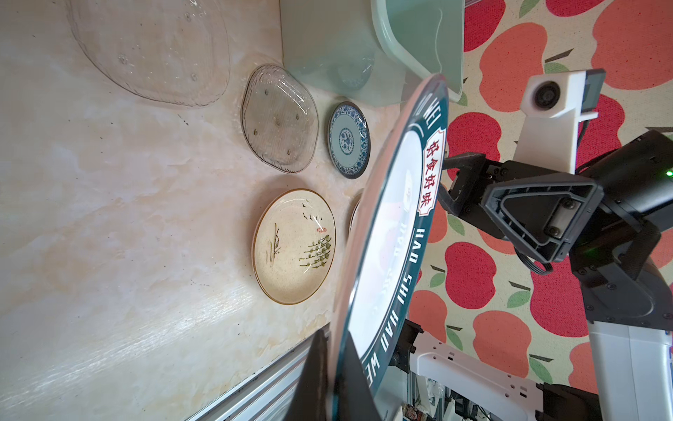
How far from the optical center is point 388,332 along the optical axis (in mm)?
182

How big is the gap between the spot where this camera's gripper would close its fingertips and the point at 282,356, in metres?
0.378

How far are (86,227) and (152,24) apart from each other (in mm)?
209

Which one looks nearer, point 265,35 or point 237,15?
point 237,15

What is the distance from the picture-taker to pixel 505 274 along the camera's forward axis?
2.064 ft

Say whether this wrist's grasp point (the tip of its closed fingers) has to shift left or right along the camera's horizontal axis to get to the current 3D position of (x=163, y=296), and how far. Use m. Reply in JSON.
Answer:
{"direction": "left", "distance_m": 0.194}

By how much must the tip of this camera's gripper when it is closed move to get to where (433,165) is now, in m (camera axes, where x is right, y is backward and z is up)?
(0.080, -0.087, 0.080)

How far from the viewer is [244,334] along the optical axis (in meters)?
0.351

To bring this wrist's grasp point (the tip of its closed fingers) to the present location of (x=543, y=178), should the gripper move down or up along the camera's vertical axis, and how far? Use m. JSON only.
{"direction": "up", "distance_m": 0.070}

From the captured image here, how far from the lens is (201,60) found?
11.49 inches

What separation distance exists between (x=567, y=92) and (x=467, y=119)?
1.740ft

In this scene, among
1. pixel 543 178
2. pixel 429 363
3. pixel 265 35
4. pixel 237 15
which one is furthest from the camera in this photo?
pixel 429 363

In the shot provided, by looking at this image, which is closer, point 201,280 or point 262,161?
point 201,280

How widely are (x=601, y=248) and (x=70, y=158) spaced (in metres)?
0.518

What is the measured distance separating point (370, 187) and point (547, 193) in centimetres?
17.0

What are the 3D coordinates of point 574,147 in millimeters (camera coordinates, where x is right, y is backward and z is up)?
(199, -192, 44)

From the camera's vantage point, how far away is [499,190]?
0.551ft

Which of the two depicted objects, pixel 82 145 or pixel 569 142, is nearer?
pixel 569 142

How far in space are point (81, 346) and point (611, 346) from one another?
0.549 meters

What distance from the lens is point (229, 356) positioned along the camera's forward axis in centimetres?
33.6

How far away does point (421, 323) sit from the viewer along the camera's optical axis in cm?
80.1

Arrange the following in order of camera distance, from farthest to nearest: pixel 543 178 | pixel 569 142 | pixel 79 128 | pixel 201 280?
1. pixel 201 280
2. pixel 79 128
3. pixel 569 142
4. pixel 543 178

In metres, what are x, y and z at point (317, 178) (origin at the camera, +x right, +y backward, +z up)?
(-0.028, -0.457, 0.050)

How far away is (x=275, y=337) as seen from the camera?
0.397 metres

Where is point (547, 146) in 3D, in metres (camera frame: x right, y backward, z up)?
(0.190, -0.206, 0.049)

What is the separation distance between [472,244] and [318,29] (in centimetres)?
64.3

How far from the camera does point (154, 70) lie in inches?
10.12
